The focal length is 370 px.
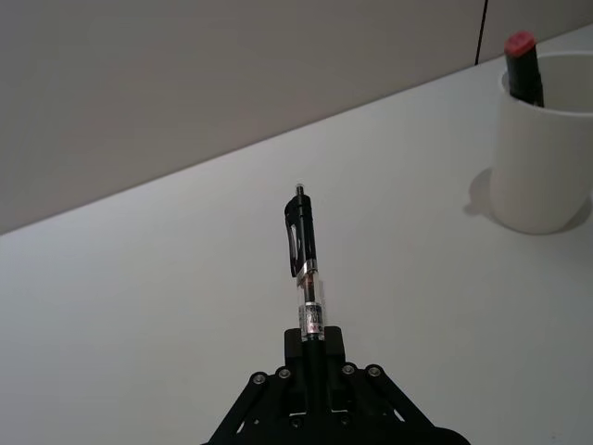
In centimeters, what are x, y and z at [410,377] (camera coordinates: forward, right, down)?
(24.9, 7.9, 10.6)

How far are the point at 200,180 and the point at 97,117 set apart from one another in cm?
13.3

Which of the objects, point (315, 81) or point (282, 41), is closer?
point (282, 41)

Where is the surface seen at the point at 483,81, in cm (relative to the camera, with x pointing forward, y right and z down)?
(50.1, 26.0, -19.8)

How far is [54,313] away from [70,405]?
90 millimetres

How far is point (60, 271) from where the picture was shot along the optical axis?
1.135ft

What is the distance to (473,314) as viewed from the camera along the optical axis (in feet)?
0.91

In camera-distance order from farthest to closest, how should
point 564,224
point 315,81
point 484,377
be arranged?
point 315,81
point 564,224
point 484,377

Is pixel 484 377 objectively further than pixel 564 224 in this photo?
No

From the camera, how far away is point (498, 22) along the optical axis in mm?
512

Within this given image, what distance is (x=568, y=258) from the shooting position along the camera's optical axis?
301 millimetres

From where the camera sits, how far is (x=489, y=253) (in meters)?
0.31

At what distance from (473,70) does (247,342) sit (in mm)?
491

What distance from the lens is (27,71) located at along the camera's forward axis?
1.147 feet

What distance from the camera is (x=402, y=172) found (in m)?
0.40

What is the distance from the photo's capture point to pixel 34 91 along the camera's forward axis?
1.191ft

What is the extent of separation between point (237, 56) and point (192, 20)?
0.06 m
